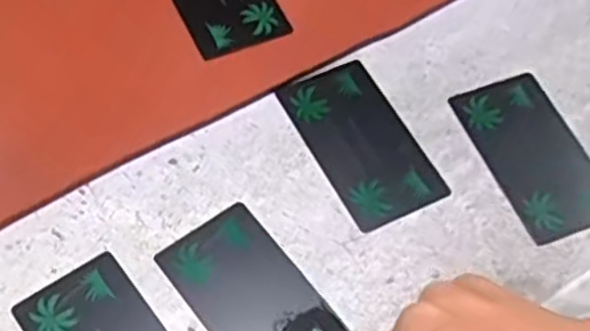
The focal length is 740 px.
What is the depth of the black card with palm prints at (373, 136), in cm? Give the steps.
Edges: (317, 73), (408, 215)
True size ≈ 8.1 cm
Size in the image = √((408 - 317)² + (215 - 73)²) = 169 px
Distance = focal length · true size / size in the image = 740 · 8.1 / 169 = 35.5 cm
